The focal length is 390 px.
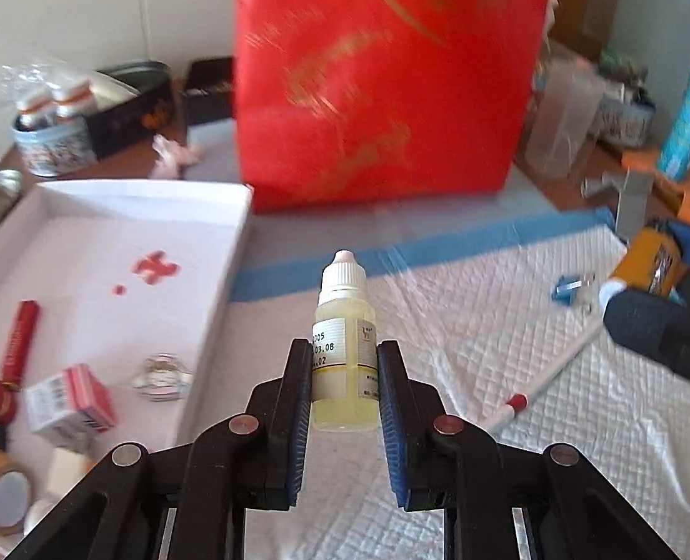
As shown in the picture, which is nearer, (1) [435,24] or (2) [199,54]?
(1) [435,24]

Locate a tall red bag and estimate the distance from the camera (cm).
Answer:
(384, 72), 23.7 cm

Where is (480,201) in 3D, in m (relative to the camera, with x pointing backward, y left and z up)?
(-0.380, -0.142, 0.081)

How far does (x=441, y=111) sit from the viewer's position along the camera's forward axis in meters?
0.269

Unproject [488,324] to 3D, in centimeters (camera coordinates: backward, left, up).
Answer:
(-27.5, -10.8, -3.4)

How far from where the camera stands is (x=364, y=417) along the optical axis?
114mm

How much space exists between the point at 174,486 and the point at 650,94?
1.047 meters

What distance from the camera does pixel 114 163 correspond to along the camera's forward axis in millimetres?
392

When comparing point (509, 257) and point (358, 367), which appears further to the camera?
point (509, 257)

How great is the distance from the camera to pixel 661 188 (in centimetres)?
46.0

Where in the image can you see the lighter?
(565, 289)

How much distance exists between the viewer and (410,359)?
0.253m

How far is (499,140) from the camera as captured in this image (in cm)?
31.5

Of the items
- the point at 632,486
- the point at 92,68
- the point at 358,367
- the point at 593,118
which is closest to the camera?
the point at 358,367

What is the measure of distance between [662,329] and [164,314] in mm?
283

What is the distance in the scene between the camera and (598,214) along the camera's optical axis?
0.381m

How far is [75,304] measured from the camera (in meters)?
0.254

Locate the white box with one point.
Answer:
(214,292)

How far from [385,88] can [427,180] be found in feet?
0.326

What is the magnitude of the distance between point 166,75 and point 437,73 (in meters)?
0.395
